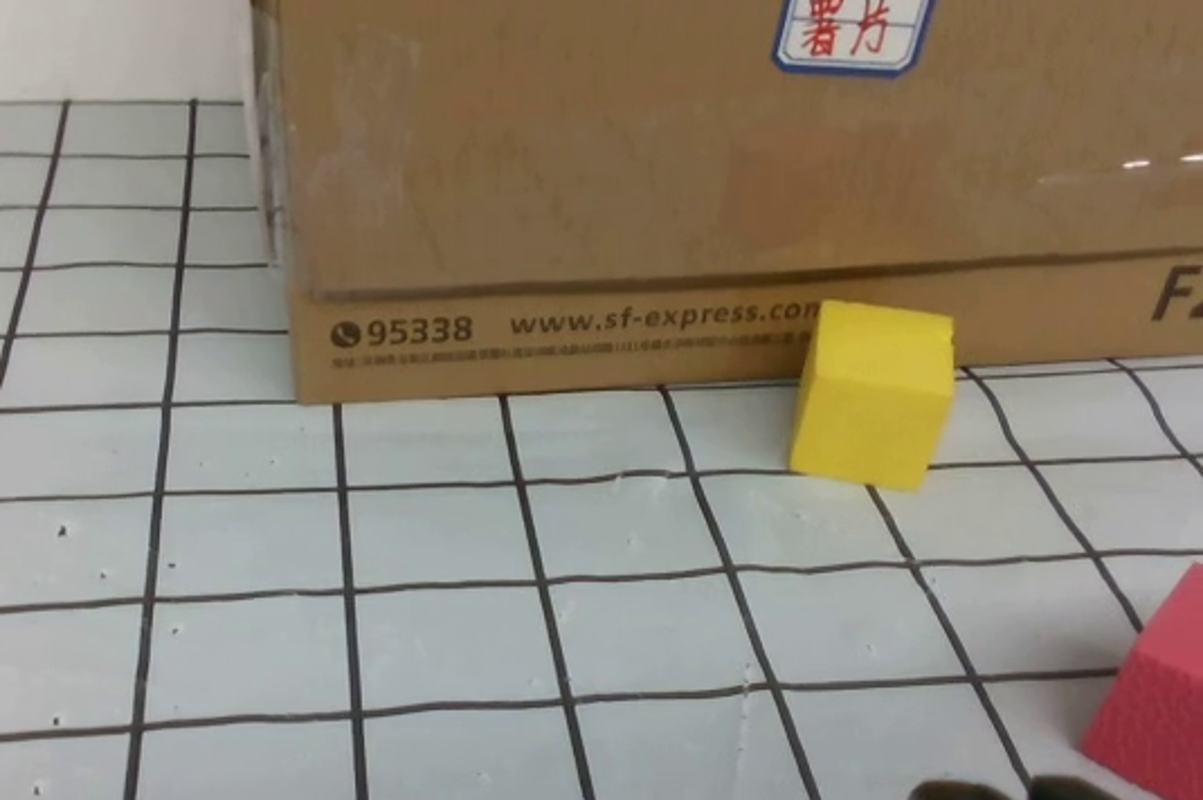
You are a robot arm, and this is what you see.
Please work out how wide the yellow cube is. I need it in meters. Approximately 0.038 m.
